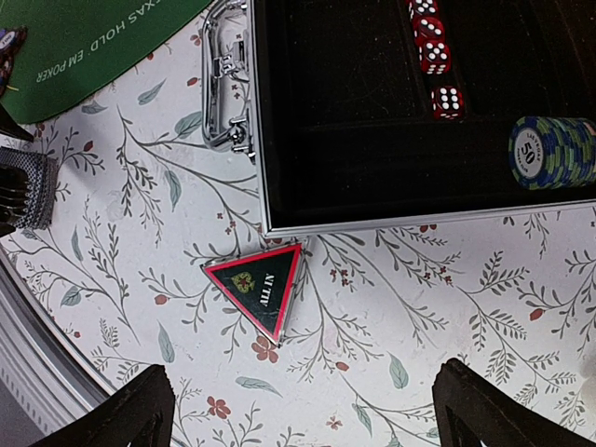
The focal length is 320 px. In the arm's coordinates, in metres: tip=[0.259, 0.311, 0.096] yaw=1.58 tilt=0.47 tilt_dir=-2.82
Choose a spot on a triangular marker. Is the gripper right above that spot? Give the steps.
Triangular marker: pixel (257, 281)
Where the gripper would land: (326, 312)
Error right in the picture ≈ -0.038 m
Error up in the picture ≈ 0.020 m
Picture right, in the arm's axes = (cos(yaw), sin(yaw)) = (cos(1.58), sin(1.58)) = (-0.009, 1.000)
Picture up, in the arm's axes = (-sin(yaw), cos(yaw)) = (-1.000, -0.009)
Move = error right · picture right + error up · picture up = -0.038 · (-0.009, 1.000) + 0.020 · (-1.000, -0.009) = (-0.020, -0.038) m
Goal = tip + move = (0.259, 0.311) + (-0.020, -0.038) = (0.239, 0.273) m
Distance to move = √((-0.020)² + (-0.038)²) = 0.043 m
Lined up (within 0.02 m)? 0.043 ≥ 0.02, so no
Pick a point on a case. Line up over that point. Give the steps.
Case: pixel (348, 148)
Where the gripper would land: (326, 312)
Error right in the picture ≈ 0.015 m
Error up in the picture ≈ 0.092 m
Picture right, in the arm's axes = (cos(yaw), sin(yaw)) = (cos(1.58), sin(1.58)) = (-0.009, 1.000)
Picture up, in the arm's axes = (-sin(yaw), cos(yaw)) = (-1.000, -0.009)
Move = error right · picture right + error up · picture up = 0.015 · (-0.009, 1.000) + 0.092 · (-1.000, -0.009) = (-0.092, 0.014) m
Goal = tip + move = (0.259, 0.311) + (-0.092, 0.014) = (0.167, 0.325) m
Distance to move = √((-0.092)² + 0.014²) = 0.093 m
Lined up already (within 0.02 m)? 0.093 ≥ 0.02, so no
